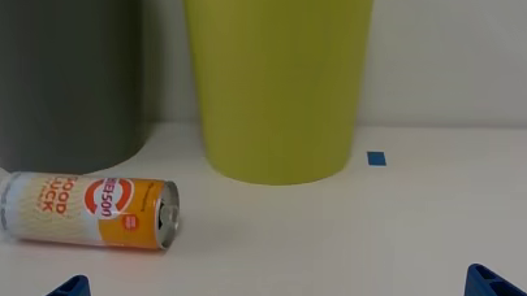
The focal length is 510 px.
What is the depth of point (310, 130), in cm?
48.6
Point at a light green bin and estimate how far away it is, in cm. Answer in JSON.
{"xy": [283, 52], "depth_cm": 44.7}
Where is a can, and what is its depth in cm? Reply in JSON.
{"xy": [85, 210], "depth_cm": 37.2}
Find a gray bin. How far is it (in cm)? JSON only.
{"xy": [60, 47], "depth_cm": 46.4}
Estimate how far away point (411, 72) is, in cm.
63.7
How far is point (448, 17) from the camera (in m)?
0.609
